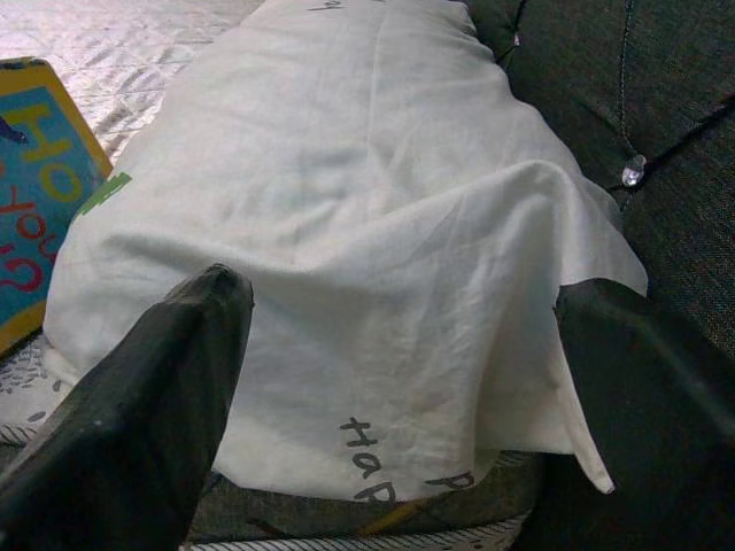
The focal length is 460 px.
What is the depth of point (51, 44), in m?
0.698
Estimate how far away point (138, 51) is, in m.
0.740
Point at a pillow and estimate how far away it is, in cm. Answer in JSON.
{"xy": [346, 154], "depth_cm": 23.9}
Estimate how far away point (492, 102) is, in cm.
28.8
